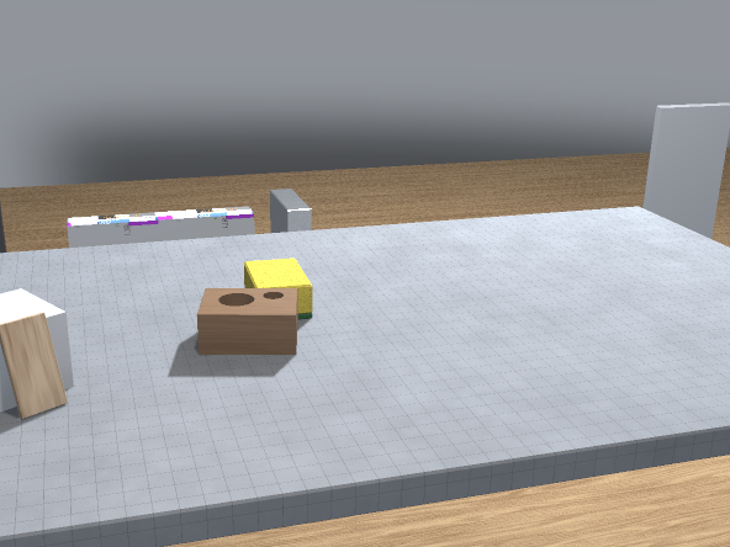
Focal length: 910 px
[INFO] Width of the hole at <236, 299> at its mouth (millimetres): 37 mm
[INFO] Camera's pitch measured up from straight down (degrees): 70 deg
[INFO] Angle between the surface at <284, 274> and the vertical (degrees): 90 deg
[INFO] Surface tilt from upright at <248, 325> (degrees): 0 deg
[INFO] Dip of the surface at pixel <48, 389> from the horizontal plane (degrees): 73 deg
